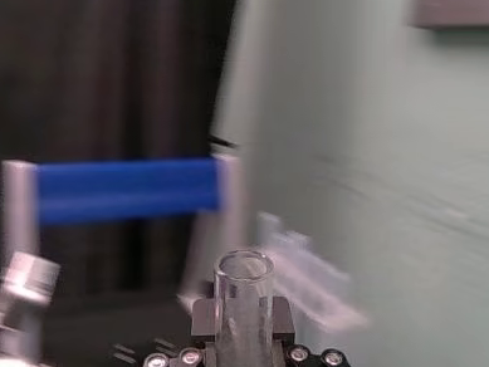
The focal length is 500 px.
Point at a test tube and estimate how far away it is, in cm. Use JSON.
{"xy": [235, 323], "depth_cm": 14.6}
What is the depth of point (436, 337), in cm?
72.6
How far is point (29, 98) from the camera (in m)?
1.10
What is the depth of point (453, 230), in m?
0.70
